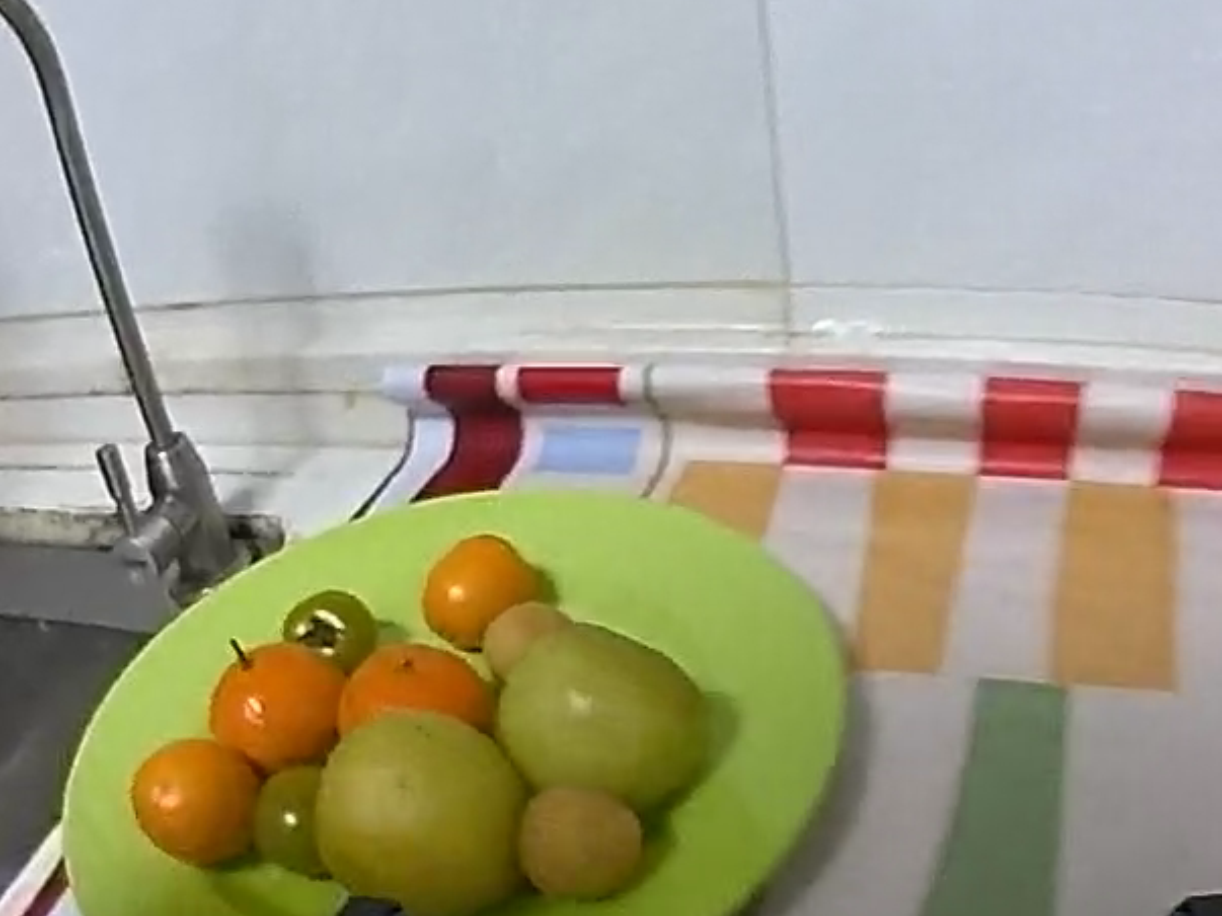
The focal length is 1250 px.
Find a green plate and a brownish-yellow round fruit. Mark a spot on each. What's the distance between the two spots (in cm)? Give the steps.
Green plate: pixel (696, 590), depth ~ 37.1 cm
Brownish-yellow round fruit: pixel (584, 846), depth ~ 26.9 cm
Offset in the image plane ~ 5.8 cm
Depth offset = 37.1 - 26.9 = 10.2 cm
Distance = sqrt(offset in the image plane**2 + depth offset**2) = sqrt(5.8**2 + 10.2**2) = 11.7 cm
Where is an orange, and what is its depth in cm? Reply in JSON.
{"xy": [189, 791], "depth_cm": 28.3}
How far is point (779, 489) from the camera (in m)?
0.44
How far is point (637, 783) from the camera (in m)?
0.29
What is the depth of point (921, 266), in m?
0.42
